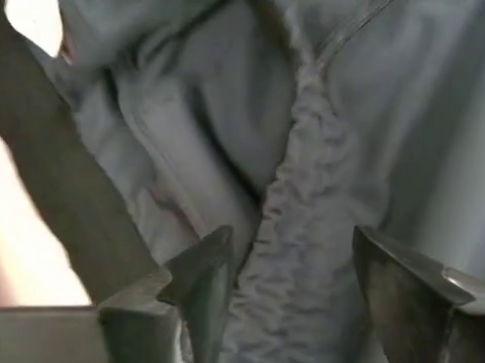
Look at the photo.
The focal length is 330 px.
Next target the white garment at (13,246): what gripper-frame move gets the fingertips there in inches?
Left: 5.9 inches; down: 1.5 inches; forward: 2.4 inches
